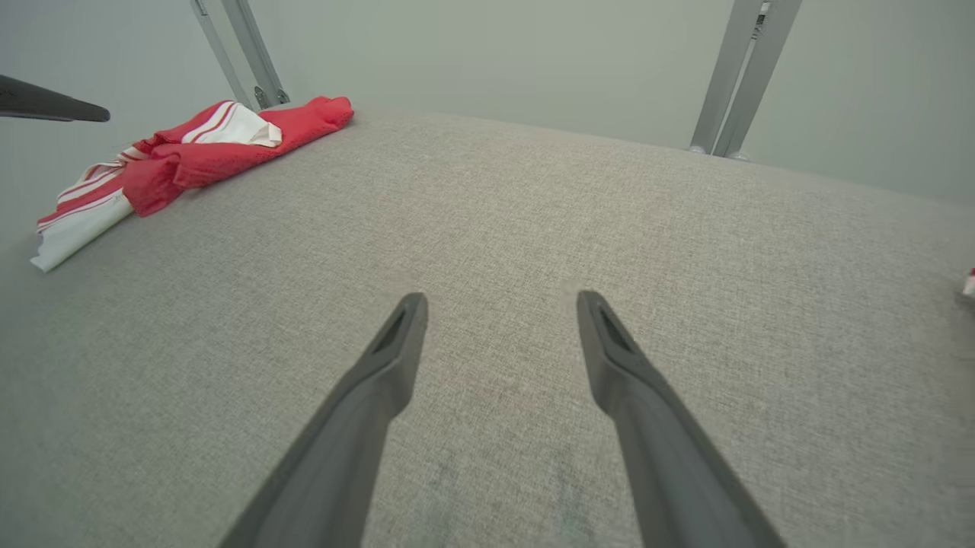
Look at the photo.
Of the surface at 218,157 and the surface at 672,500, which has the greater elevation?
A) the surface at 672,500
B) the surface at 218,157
A
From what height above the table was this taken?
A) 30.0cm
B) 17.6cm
B
